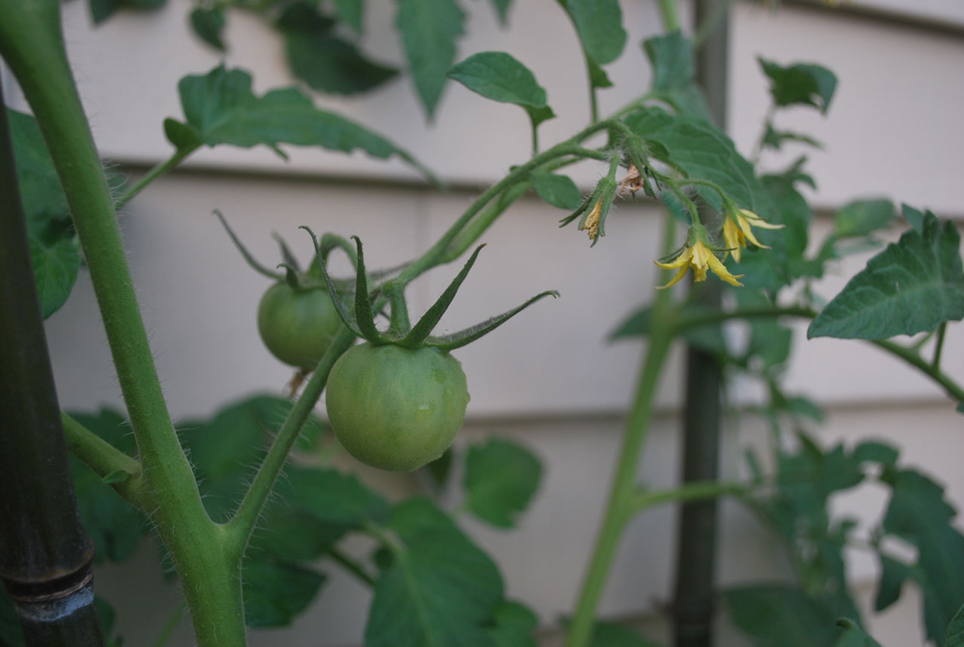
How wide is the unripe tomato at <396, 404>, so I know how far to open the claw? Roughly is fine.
3 centimeters
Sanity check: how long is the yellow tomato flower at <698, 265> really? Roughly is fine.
2 centimeters
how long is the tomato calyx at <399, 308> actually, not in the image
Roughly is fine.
5 centimeters
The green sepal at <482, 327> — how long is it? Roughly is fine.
3 centimeters
